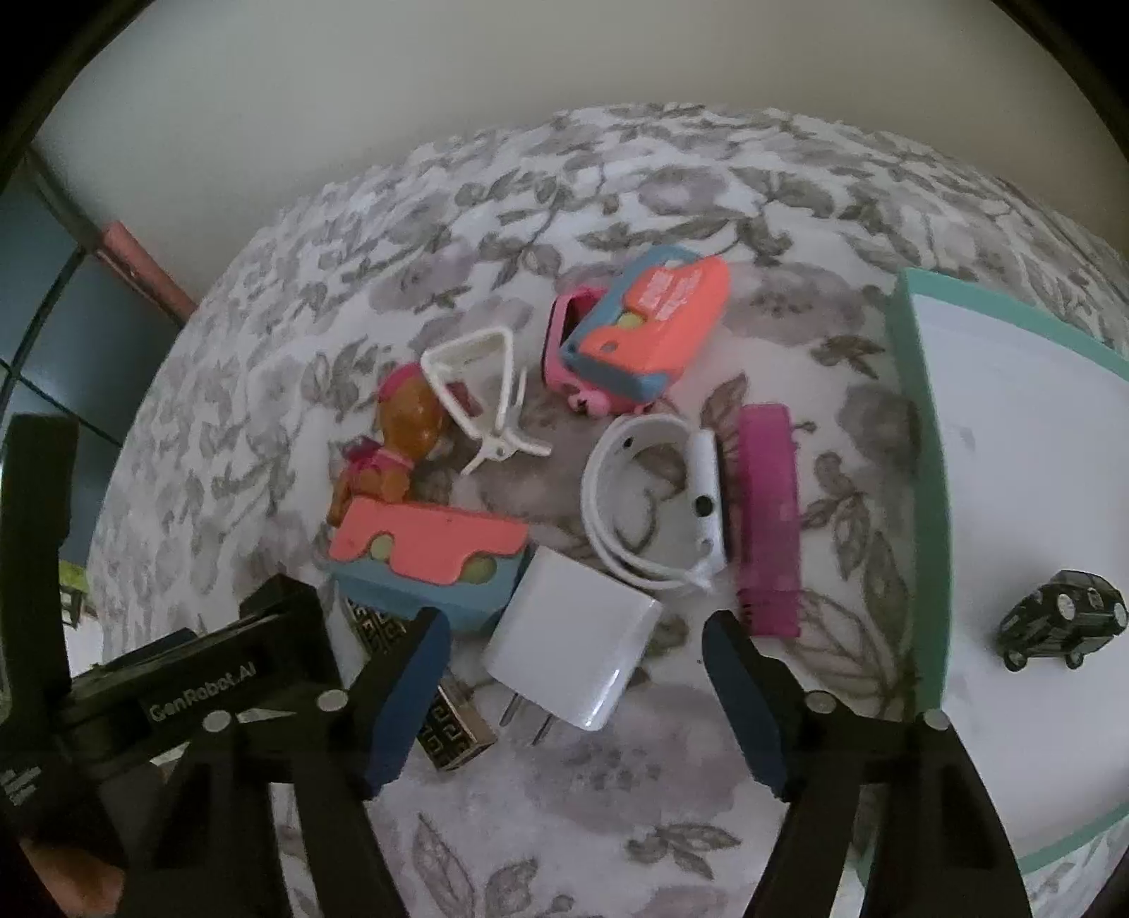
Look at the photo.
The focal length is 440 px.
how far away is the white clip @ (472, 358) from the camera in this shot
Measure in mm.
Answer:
Maybe 139 millimetres.
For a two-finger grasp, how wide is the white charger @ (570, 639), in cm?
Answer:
It's about 4.1 centimetres across.
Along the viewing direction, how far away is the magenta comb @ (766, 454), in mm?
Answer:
Close to 140 millimetres.
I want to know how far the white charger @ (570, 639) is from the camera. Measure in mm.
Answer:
About 119 millimetres.
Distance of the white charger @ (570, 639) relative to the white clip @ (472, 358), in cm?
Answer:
approx 9.5 centimetres
